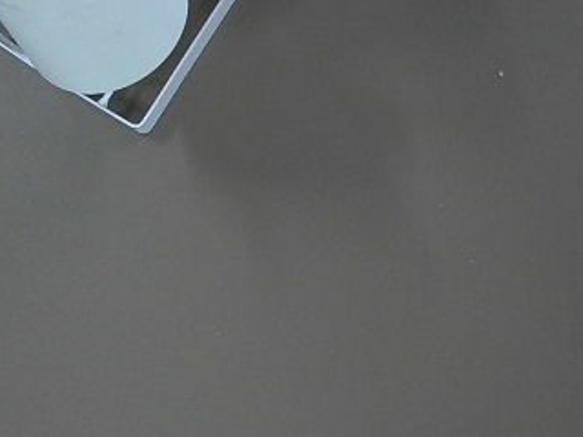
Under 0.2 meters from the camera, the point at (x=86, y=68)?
No
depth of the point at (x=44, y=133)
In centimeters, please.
~45.1 centimeters
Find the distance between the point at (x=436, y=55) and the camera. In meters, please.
~0.432 meters
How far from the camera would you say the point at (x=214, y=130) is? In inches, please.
~17.3 inches
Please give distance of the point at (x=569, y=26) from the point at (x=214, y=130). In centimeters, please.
~18.9 centimeters
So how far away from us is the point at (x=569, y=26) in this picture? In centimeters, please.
~42.6 centimeters
